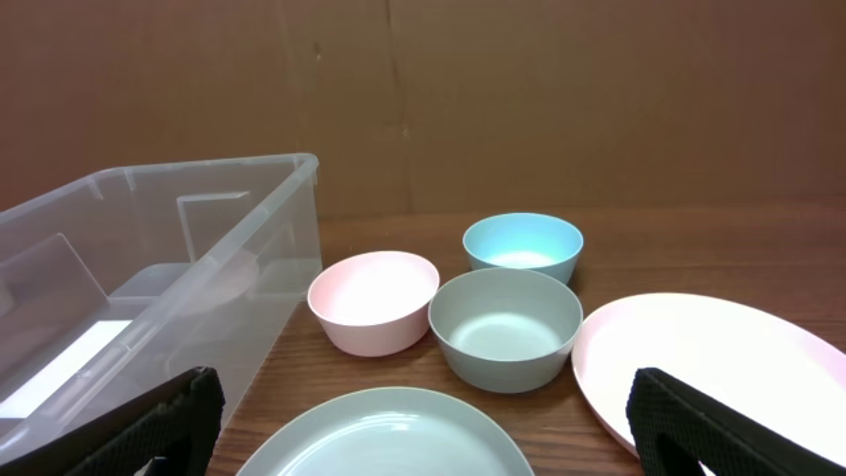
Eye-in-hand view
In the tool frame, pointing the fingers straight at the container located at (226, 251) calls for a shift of 13.3 cm to the left and 6.0 cm down.
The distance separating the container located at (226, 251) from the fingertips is 23.8 cm.
